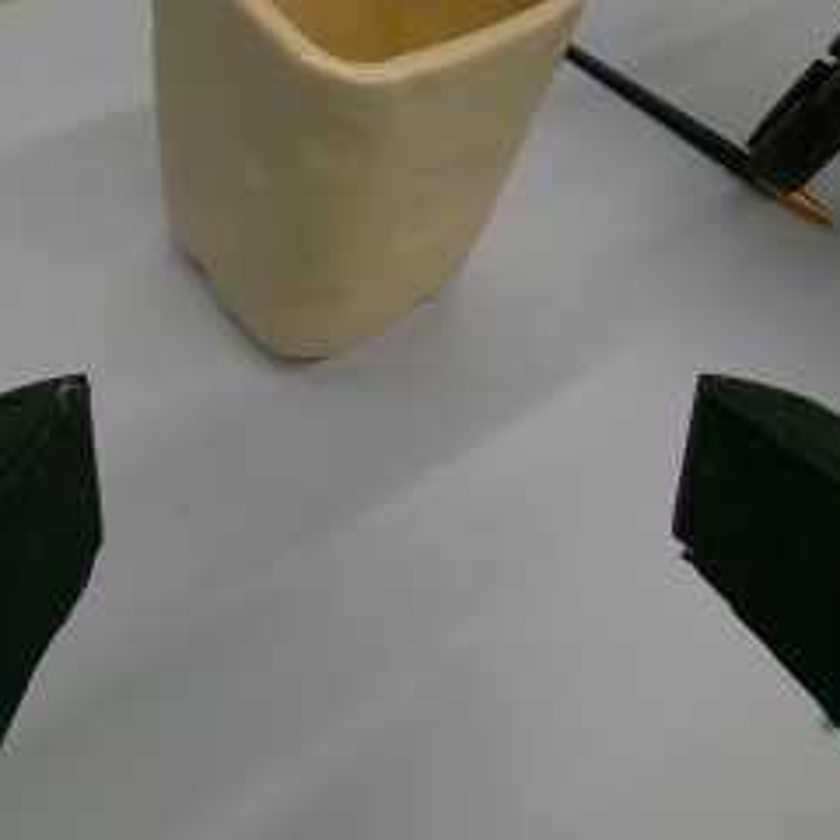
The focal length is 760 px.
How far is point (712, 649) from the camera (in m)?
0.22
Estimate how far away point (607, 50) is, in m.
0.35
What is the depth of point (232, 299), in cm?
23.6
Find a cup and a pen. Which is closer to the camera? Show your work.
Cup: pixel (355, 159), depth ≈ 16.5 cm
Pen: pixel (666, 117), depth ≈ 33.0 cm
Comparison: 16.5 < 33.0
Closer to the camera: cup
